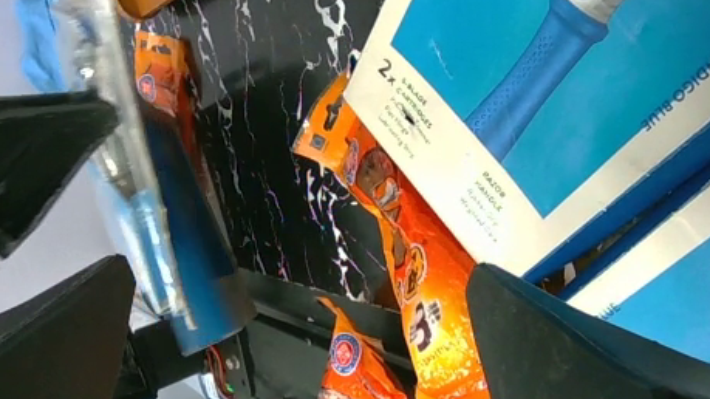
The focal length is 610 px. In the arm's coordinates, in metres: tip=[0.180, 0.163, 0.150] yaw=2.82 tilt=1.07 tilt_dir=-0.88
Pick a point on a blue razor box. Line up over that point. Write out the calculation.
Blue razor box: at (604, 14)
Going straight down, the gripper lands at: (553, 184)
Offset right in the picture ~ 0.011 m
Offset up in the picture ~ 0.055 m
Picture right, in the arm's axes = (cos(yaw), sin(yaw)) = (cos(2.82), sin(2.82)) = (-0.949, 0.316)
Picture up, in the arm's axes = (-sin(yaw), cos(yaw)) = (-0.316, -0.949)
Move = offset right * picture right + offset up * picture up = 0.011 * (-0.949, 0.316) + 0.055 * (-0.316, -0.949) = (-0.028, -0.049) m
Goal = tip + move = (0.180, 0.163) + (-0.028, -0.049) = (0.152, 0.114) m
Distance to move = sqrt((-0.028)**2 + (-0.049)**2) = 0.056 m
Already lined up (within 0.02 m)? 0.056 >= 0.02, so no
